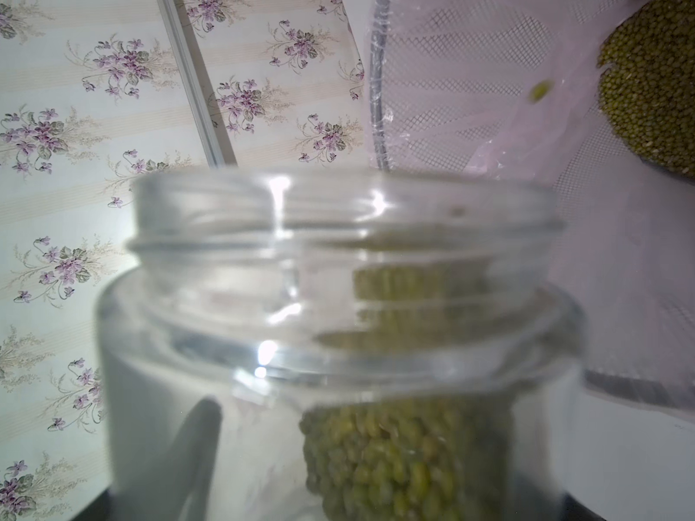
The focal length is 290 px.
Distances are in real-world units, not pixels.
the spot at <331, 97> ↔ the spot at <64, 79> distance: 535 millimeters.
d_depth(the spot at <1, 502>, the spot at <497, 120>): 218 millimeters.
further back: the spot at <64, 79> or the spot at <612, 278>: The spot at <64, 79>.
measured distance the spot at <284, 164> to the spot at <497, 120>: 504 millimeters.
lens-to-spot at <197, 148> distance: 599 millimeters.
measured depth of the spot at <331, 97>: 699 millimeters.
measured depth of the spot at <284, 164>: 654 millimeters.
